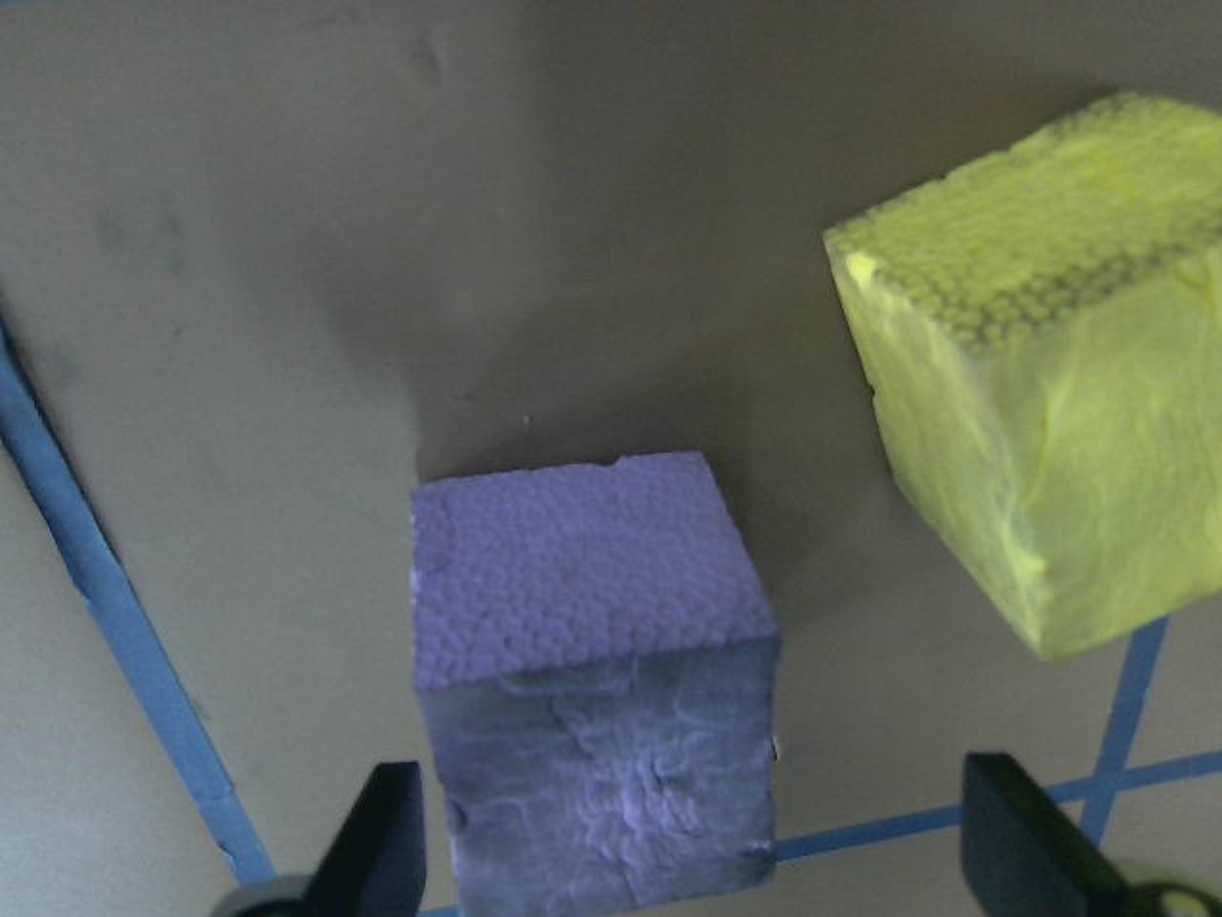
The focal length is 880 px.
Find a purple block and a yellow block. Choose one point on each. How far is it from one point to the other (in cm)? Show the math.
Purple block: at (594, 671), depth ≈ 13.2 cm
Yellow block: at (1049, 383), depth ≈ 11.6 cm
Offset in the image plane ≈ 7.3 cm
Depth offset = 13.2 - 11.6 = 1.6 cm
Total distance = √(offset in the image plane² + depth offset²) = √(7.3² + 1.6²) = 7.5 cm
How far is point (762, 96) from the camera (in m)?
0.149
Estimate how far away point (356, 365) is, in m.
0.163
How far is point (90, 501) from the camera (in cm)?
16.9
